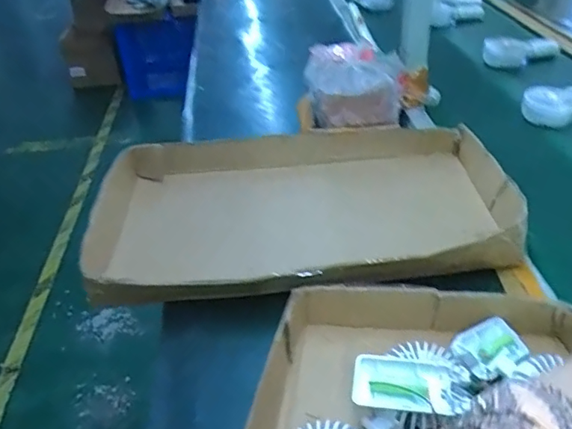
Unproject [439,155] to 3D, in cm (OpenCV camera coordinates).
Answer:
(24.5, -9.4, 83.0)

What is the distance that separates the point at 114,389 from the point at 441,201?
1000mm

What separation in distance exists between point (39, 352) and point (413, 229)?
1.130 m

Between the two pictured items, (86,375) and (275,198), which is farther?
(86,375)

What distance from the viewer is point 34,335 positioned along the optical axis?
151.3 cm

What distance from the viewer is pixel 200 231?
2.632ft

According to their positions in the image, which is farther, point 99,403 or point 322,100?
point 99,403

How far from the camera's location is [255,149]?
84.3 centimetres

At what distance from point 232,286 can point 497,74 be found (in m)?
0.827

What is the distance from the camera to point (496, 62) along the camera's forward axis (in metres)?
1.122

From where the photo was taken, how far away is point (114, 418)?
1.353m

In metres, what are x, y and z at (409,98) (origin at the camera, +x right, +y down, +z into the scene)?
(0.226, -0.213, 0.954)

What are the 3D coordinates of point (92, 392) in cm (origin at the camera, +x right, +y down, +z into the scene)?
(-49.3, 45.3, 137.3)

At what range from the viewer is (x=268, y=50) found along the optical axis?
267.6 centimetres

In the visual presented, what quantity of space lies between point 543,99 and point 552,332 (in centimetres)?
53.5

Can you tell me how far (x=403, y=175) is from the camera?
855mm

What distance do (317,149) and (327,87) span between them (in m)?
0.104

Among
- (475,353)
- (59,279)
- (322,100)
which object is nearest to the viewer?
(475,353)

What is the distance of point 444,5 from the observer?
1.372m

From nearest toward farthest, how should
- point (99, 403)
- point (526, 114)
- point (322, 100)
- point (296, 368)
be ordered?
point (296, 368)
point (322, 100)
point (526, 114)
point (99, 403)

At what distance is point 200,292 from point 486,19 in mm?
1163

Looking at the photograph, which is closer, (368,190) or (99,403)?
(368,190)

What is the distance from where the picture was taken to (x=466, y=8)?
1.372 m
